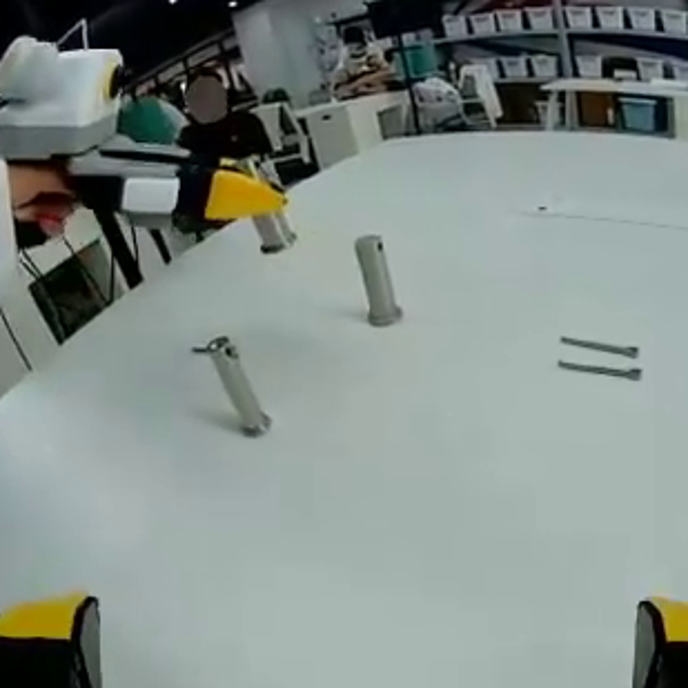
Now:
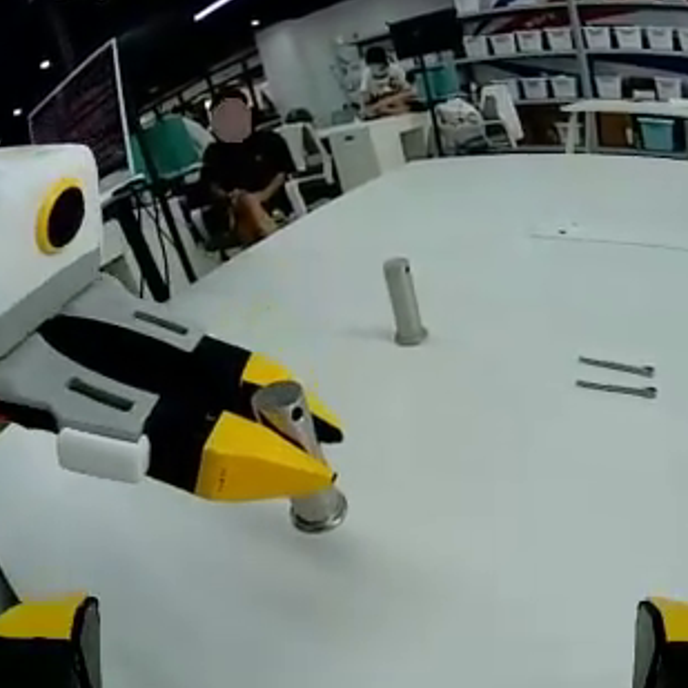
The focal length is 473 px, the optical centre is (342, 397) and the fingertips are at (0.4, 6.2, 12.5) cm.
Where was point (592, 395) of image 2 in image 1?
[575, 376]
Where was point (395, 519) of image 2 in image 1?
[373, 507]
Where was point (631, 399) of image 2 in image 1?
[614, 381]
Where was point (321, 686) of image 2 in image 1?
[304, 682]
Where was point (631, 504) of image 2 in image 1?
[615, 491]
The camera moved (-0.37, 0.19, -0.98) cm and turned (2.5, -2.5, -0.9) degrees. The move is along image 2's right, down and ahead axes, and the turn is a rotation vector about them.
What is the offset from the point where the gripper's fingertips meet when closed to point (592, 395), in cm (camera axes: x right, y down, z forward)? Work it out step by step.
Match in image 1: (575, 376)
Lens distortion: too large to triangulate
Depth ~ 25.7 cm
Right of the camera ~ 15.1 cm
Down from the camera ~ -0.2 cm
From the fingertips = (right, down, depth) - fingertips = (15.1, -0.2, 25.7) - (0.4, 6.2, 12.5) = (14.7, -6.4, 13.2) cm
Between the fingers? no
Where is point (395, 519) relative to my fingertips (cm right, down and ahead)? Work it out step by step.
Match in image 1: (373, 507)
Lens distortion: too large to triangulate
Depth ~ 22.6 cm
Right of the camera ~ 2.6 cm
Down from the camera ~ 6.0 cm
From the fingertips = (right, down, depth) - fingertips = (2.6, 6.0, 22.6) - (0.4, 6.2, 12.5) = (2.2, -0.2, 10.1) cm
Between the fingers? no
